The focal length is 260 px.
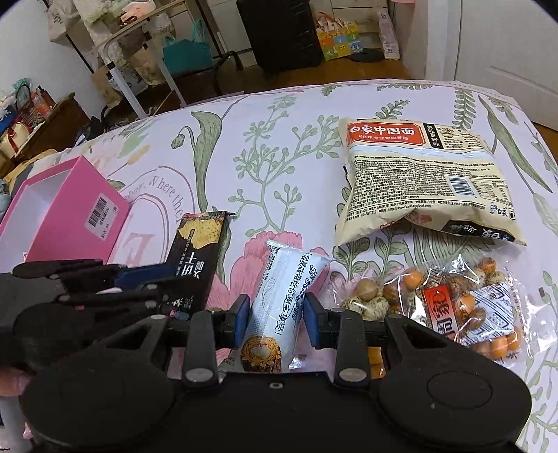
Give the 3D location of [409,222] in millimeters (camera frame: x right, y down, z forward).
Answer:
(114, -18, 202)

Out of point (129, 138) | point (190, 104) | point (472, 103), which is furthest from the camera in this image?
point (190, 104)

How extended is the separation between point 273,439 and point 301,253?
4.44 inches

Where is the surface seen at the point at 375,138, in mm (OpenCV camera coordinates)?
(89, -94, 208)

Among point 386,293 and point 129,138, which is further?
point 129,138

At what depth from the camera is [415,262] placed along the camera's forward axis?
18.5 cm

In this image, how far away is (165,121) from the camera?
0.422m

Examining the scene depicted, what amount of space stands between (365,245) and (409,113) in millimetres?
197

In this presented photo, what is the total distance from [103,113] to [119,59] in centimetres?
64.7

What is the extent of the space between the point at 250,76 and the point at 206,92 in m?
0.301

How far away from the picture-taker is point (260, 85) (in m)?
1.233

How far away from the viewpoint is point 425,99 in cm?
27.5

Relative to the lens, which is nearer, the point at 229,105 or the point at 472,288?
the point at 472,288

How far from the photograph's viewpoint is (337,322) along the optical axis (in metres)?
0.101

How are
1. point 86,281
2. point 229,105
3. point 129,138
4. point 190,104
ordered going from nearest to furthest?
point 86,281 < point 229,105 < point 129,138 < point 190,104

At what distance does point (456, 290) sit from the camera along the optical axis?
144 mm

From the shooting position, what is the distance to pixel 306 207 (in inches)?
9.37

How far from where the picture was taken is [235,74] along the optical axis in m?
1.395

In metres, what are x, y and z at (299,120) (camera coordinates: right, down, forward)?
(0.030, -0.156, 0.305)

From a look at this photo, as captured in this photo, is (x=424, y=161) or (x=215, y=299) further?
(x=215, y=299)

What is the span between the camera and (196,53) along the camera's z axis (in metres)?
1.125

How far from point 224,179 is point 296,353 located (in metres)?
0.200

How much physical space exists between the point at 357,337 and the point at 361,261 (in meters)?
0.130
